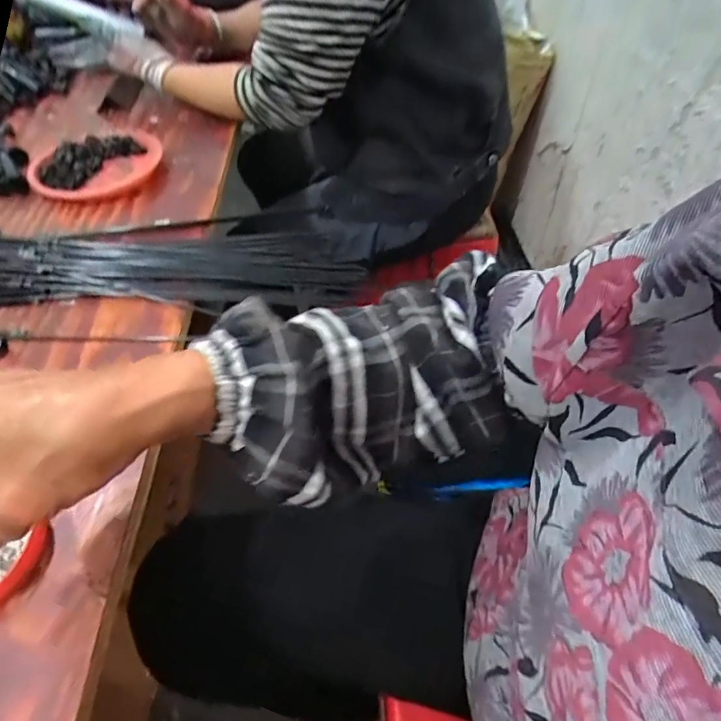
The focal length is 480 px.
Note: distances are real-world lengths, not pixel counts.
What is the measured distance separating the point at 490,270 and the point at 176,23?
86.5cm

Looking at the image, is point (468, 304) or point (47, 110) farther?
point (47, 110)

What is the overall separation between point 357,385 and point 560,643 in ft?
0.527

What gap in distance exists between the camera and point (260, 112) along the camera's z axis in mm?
701

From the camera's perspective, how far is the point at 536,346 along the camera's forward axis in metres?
0.240

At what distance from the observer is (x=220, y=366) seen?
23.9cm

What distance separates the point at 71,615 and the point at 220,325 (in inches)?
7.56

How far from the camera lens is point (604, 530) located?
22.2 cm

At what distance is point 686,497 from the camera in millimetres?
175

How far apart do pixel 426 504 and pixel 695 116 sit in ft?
2.634

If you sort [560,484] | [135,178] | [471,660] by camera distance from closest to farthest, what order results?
[560,484] < [471,660] < [135,178]

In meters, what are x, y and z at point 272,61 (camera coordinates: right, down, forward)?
(-0.119, -0.403, 0.649)

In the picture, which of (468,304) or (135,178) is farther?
(135,178)

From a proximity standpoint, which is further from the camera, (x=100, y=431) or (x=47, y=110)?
(x=47, y=110)

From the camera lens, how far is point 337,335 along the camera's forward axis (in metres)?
0.266

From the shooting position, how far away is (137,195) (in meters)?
0.599

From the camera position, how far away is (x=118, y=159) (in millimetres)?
646

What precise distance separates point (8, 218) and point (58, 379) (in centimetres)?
46.4

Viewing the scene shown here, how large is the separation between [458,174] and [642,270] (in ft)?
2.240

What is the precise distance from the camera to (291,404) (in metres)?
0.232

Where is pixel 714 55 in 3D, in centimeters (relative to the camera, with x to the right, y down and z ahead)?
(51.2, -44.3, 69.8)

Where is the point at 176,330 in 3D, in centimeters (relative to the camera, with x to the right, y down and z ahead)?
(-16.5, -2.7, 43.2)

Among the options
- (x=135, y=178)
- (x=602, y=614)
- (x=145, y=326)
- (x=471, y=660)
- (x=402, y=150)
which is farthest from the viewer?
(x=402, y=150)
